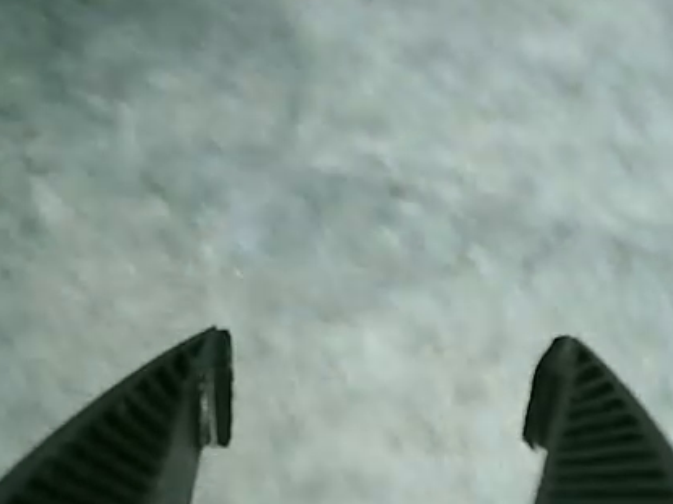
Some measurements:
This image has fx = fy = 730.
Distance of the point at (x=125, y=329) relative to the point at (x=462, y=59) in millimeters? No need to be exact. about 117 mm
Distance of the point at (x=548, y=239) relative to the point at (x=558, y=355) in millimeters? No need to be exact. about 94 mm
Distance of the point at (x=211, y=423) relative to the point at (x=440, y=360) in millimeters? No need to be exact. about 106 mm
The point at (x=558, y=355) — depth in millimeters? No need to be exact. about 114 mm
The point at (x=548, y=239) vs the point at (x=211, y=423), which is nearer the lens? the point at (x=211, y=423)
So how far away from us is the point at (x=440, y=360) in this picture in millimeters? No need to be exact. about 208 mm
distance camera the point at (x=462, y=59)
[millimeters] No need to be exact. about 190 mm
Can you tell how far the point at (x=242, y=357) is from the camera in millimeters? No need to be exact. about 204 mm
